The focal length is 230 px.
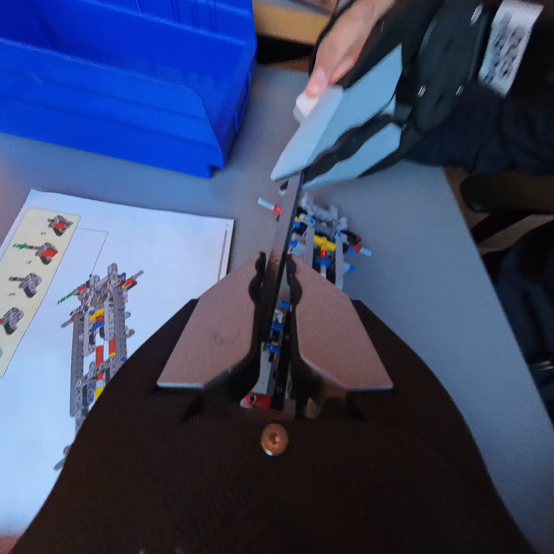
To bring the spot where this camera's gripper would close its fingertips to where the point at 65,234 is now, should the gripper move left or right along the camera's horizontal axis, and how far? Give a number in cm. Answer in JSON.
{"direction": "left", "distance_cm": 19.8}

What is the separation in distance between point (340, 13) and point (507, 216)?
0.533m

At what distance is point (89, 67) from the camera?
0.172 metres

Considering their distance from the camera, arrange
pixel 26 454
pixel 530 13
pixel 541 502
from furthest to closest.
pixel 541 502, pixel 26 454, pixel 530 13

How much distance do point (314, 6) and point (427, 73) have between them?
0.306 m

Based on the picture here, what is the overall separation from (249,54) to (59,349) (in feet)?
1.241

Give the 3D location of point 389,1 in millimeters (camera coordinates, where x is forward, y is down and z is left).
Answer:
(157, -186, -76)

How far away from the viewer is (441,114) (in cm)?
17.9

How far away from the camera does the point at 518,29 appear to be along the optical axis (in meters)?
0.130

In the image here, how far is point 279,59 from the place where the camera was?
0.400 metres

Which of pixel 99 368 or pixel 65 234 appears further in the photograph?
pixel 65 234

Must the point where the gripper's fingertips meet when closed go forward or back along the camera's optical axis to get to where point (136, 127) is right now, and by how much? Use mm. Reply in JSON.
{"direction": "forward", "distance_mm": 67}

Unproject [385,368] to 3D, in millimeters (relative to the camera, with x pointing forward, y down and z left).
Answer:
(69, 27, -32)

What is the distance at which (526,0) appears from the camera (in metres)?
0.126

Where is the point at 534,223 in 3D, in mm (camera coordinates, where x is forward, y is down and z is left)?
(955, -220, -1057)

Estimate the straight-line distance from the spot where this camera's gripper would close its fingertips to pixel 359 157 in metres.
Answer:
0.100

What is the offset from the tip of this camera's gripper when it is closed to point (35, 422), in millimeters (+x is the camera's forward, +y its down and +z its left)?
(10, 117, 168)

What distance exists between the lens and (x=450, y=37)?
0.142m

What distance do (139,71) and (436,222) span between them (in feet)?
1.495

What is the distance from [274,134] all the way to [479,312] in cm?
33.6

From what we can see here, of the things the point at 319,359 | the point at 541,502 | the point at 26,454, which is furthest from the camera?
the point at 541,502

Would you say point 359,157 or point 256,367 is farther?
point 359,157

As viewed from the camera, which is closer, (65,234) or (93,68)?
(93,68)

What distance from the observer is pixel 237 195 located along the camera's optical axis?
271 mm

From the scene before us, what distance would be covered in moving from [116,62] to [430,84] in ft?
1.324

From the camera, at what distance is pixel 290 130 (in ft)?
1.079

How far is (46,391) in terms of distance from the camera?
0.170 metres
